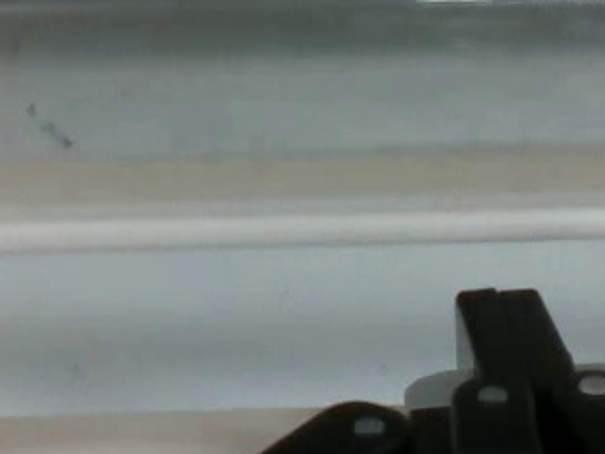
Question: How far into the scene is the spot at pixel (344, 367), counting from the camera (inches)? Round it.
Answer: Depth: 16 in.

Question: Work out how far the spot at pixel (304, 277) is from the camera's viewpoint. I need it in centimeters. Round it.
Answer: About 43 cm.

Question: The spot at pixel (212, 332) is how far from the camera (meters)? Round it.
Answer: That's 0.42 m.

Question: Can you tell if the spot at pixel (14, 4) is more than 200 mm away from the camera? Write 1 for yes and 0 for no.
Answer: 1

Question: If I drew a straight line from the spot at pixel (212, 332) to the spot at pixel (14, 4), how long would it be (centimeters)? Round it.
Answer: Around 16 cm.

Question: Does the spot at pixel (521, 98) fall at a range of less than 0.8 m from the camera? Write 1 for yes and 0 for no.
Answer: 1

